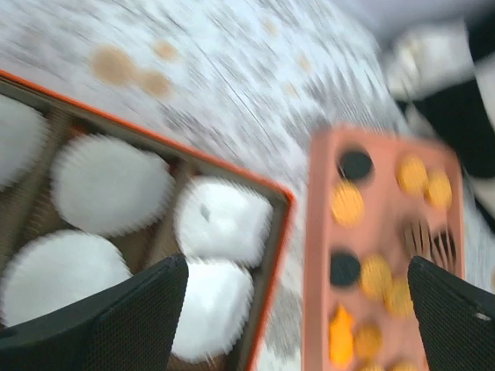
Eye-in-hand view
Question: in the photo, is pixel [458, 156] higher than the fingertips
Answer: Yes.

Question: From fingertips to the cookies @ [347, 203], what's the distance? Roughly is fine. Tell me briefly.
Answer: Roughly 0.30 m.

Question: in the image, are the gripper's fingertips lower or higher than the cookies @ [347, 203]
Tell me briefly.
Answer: The gripper's fingertips are lower in the image.

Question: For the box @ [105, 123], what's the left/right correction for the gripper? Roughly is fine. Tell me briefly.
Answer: Should be 0.16 m to the left.

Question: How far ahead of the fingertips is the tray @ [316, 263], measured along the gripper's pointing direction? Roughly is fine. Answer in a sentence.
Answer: That'd be 0.14 m.

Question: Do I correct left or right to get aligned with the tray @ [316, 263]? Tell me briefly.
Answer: Looks like right.

